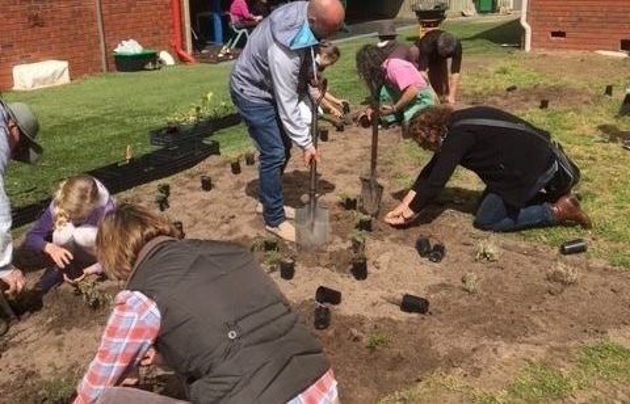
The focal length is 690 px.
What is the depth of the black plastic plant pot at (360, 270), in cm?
475.8
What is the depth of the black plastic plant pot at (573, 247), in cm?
505.1
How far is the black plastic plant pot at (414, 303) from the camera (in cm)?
428.5
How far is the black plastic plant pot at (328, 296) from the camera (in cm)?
441.4
